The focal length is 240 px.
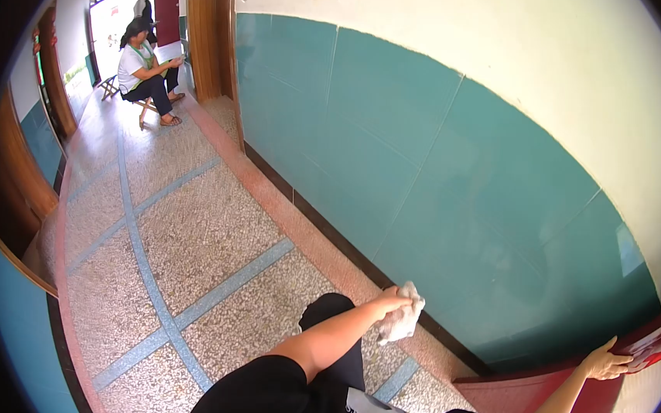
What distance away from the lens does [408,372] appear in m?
0.73

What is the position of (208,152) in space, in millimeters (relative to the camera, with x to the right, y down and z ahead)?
(-806, -358, 1390)

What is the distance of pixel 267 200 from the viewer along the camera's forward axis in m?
1.20

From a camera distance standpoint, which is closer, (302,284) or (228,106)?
(302,284)

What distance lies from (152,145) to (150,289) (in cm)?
117.9

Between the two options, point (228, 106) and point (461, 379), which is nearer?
point (461, 379)

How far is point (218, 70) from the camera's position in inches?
64.81

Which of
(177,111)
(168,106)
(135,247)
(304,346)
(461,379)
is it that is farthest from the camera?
(177,111)

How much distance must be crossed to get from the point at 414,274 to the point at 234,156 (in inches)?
47.34

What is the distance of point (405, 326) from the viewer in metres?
0.50

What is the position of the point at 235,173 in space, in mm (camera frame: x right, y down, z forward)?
(-548, -193, 1289)

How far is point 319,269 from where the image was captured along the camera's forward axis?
1.00 m

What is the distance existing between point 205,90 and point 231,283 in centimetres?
167.4

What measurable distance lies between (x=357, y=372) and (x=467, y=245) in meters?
0.61

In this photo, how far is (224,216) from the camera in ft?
3.66

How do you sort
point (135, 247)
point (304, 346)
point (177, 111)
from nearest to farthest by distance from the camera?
point (304, 346) → point (135, 247) → point (177, 111)

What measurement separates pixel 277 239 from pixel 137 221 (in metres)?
0.87

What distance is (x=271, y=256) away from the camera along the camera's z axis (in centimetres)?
102.3

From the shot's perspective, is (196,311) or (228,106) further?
(228,106)

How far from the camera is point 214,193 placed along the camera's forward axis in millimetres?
1202

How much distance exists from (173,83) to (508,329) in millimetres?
2987

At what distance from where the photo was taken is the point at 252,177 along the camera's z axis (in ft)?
4.21

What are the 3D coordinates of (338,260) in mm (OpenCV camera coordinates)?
(33, 240, 1031)
